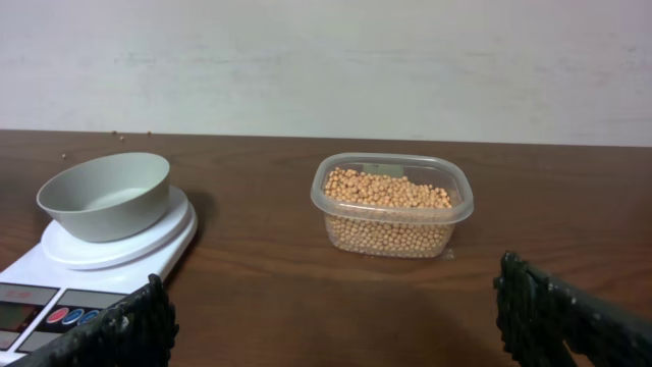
Which border of the frame, right or left, lies furthest from the bowl seen at [103, 198]?
A) right
B) left
A) right
If the scale seen at [73, 275] were shoved to the right across the picture, would it head toward the middle or the edge?
A) the edge
B) the middle
B) the middle
